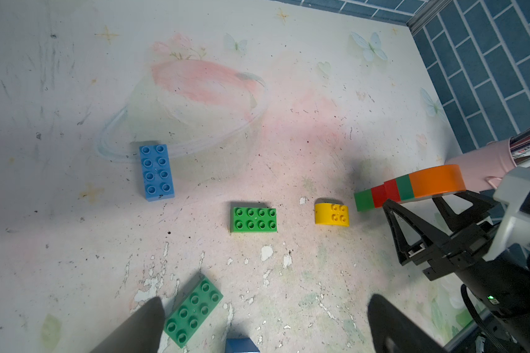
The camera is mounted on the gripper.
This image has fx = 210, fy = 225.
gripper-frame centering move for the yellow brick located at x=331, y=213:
Right: 106 mm and down: 109 mm
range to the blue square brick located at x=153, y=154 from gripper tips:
233 mm
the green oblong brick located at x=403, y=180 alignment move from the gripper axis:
Right: 192 mm and down: 44 mm
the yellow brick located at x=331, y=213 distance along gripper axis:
216 mm
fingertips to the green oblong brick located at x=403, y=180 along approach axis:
196 mm
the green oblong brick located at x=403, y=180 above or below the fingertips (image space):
Above
